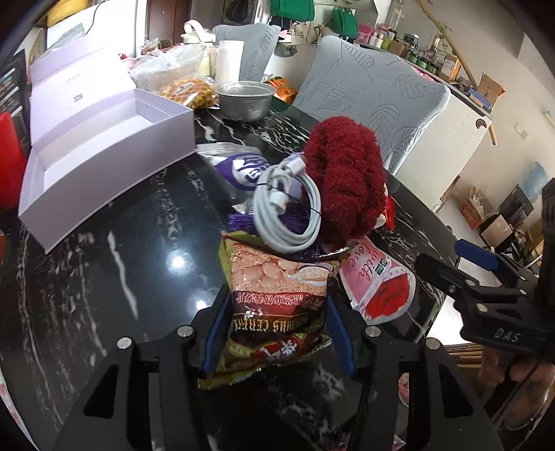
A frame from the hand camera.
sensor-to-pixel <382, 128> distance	455 mm
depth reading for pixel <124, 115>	273 mm
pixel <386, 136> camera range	453 mm
